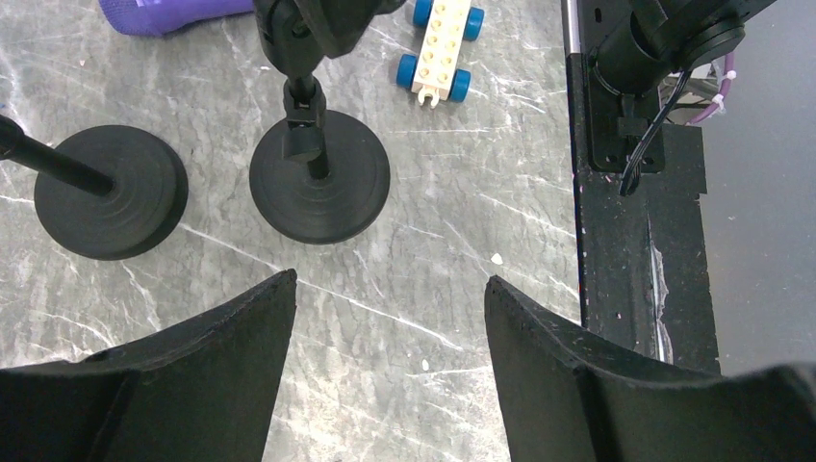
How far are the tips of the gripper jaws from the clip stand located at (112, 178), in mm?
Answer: ~288 mm
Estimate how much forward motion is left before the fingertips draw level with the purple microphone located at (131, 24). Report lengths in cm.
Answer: ~26.0 cm
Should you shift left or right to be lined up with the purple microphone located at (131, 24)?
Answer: left
